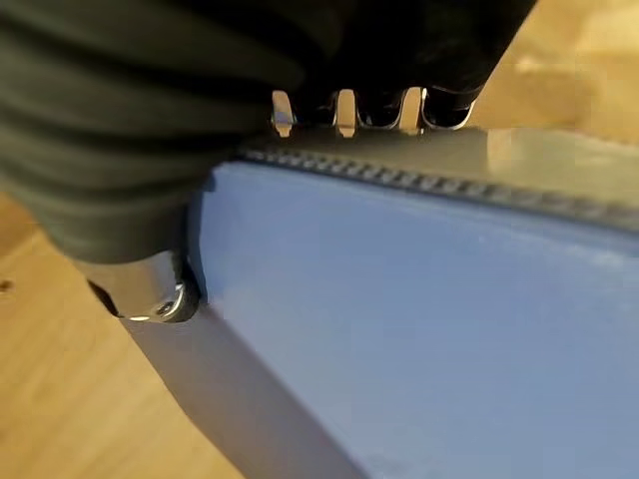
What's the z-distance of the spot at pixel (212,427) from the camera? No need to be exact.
0.16 m
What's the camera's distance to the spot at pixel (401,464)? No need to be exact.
0.08 m
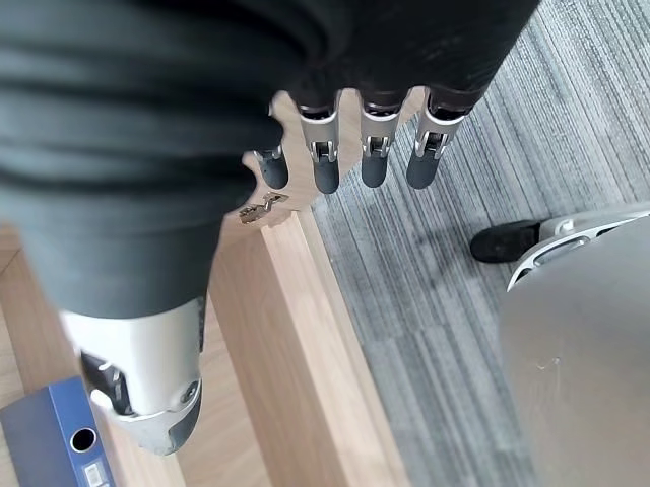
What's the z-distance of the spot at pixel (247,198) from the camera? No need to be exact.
0.07 m
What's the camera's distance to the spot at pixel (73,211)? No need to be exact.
0.05 m
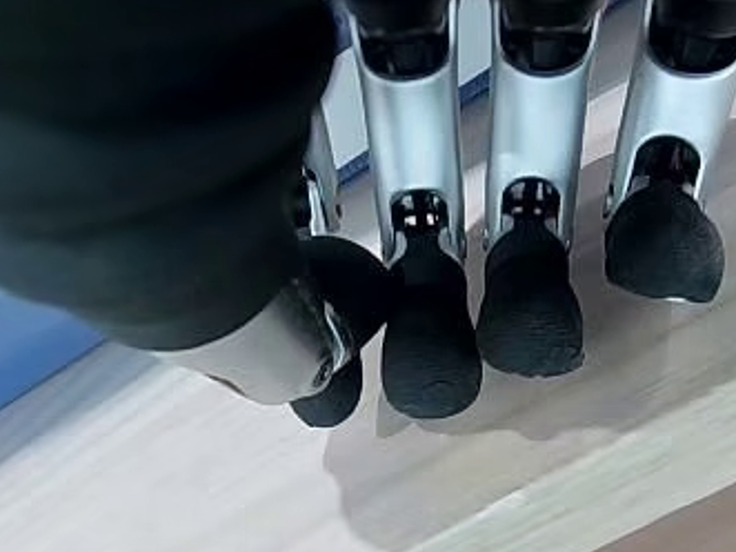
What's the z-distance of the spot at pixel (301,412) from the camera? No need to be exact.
0.11 m
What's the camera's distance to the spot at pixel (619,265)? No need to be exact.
0.10 m
